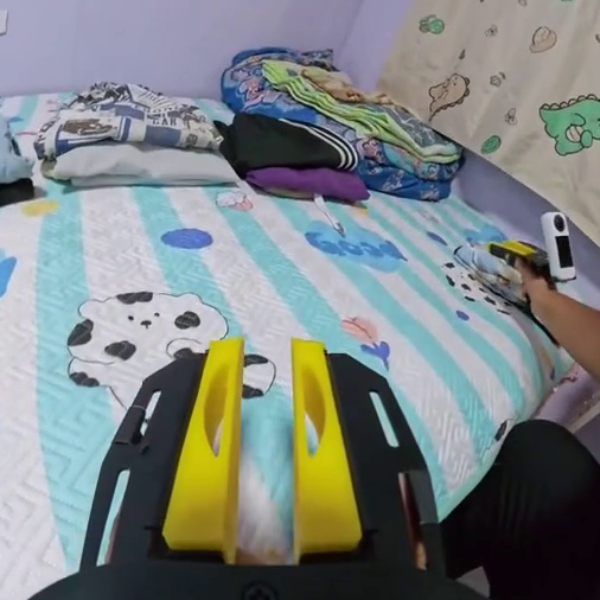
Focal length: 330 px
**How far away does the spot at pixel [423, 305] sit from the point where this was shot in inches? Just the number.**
26.5

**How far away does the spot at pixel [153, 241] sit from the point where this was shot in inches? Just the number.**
20.6

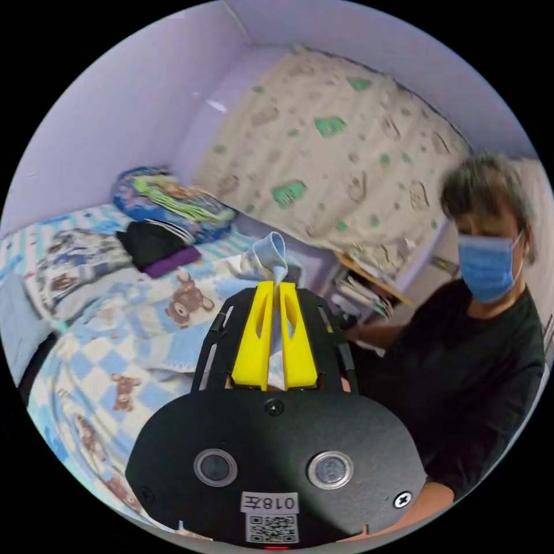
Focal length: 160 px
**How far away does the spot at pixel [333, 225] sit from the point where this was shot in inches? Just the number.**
55.2

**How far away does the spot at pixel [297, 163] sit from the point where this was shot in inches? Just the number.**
46.5

